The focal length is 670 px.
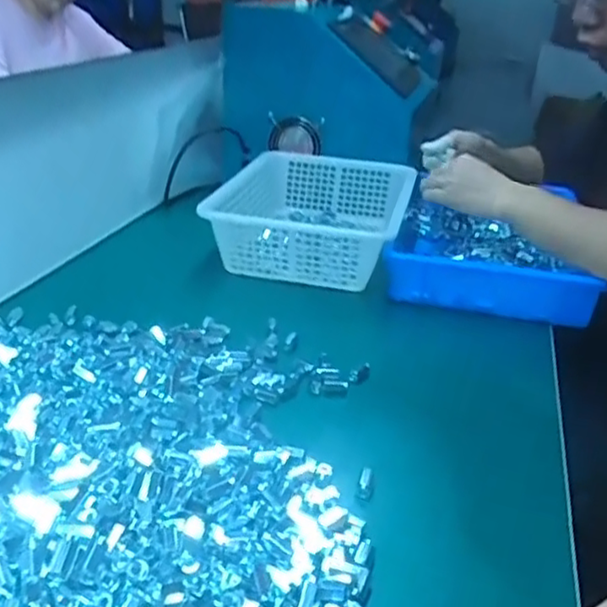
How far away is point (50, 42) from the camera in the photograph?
6.100ft

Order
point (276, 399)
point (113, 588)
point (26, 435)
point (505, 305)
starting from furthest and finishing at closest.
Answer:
point (505, 305) > point (276, 399) > point (26, 435) > point (113, 588)

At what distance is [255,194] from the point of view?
94.9 centimetres

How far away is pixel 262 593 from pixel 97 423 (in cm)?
22.5

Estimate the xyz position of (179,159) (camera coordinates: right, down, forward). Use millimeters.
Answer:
(-204, -237, 1101)

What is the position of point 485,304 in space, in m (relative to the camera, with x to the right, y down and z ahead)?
(0.204, 0.001, 0.753)

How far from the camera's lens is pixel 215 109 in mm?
1029

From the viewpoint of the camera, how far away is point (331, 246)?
0.769m

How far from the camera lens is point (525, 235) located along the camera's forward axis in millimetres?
844

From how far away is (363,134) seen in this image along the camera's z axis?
1017 mm

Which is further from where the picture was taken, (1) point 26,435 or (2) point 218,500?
(1) point 26,435

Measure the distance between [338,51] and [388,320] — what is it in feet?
1.372

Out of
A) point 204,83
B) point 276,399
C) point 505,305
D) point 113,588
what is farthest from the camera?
point 204,83

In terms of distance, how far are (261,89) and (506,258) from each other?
1.447ft

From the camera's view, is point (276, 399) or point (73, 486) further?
point (276, 399)

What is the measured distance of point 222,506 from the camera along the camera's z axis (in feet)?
1.384

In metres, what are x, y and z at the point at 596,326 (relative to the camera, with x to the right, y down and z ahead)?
(0.329, 0.026, 0.753)

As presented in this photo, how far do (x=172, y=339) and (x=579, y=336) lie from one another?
1.502 ft

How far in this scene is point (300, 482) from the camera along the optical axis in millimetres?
466

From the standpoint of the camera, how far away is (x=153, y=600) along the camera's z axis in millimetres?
342

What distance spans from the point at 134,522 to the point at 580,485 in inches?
23.94

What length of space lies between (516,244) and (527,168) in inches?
11.22

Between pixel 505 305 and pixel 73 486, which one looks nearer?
pixel 73 486
